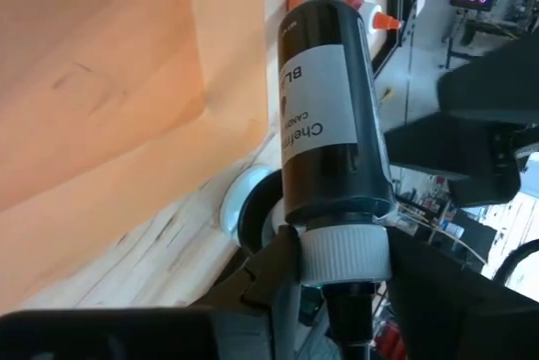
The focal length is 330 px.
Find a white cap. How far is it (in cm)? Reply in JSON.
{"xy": [343, 249], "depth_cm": 8.9}
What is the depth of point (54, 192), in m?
0.225
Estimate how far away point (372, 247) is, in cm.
9.1
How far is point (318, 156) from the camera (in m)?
0.098
